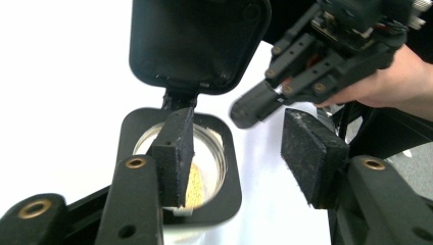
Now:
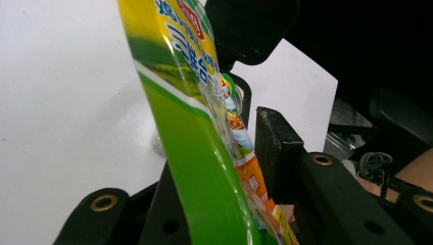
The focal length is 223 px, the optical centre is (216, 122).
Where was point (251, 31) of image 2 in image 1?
[210, 53]
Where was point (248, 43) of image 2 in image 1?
[210, 69]
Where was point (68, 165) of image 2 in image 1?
out of view
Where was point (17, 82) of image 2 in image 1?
out of view
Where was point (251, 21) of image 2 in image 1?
[207, 41]
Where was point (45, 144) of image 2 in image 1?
out of view
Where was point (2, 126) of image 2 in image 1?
out of view
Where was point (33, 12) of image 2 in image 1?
out of view
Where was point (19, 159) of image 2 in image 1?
out of view
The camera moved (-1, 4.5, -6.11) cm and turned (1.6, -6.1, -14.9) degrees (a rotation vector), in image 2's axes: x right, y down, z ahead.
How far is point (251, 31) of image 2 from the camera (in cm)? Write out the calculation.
Match in image 1: (210, 53)
Lens distortion: small
With the camera's turn undone = (210, 53) rotated by (-1.6, 6.1, 14.9) degrees = (251, 63)
Parallax in y = 63 - 31 = 32 px
Pixels from centre = 63 - 122 = -59 px
Depth = (focal length × move down - pixels from centre × move ahead) / parallax = (223 × 4.5 - (-59) × (-6.11)) / 32 = (1003.5 - 360.49) / 32 = 643.01 / 32 = 20.1 cm
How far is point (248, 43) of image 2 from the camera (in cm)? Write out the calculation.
Match in image 1: (210, 69)
Lens distortion: small
With the camera's turn undone = (210, 69) rotated by (-1.6, 6.1, 14.9) degrees = (247, 78)
Parallax in y = 78 - 43 = 35 px
Pixels from centre = 78 - 122 = -44 px
Depth = (focal length × move down - pixels from centre × move ahead) / parallax = (223 × 4.5 - (-44) × (-6.11)) / 35 = (1003.5 - 268.84) / 35 = 734.66 / 35 = 21.0 cm
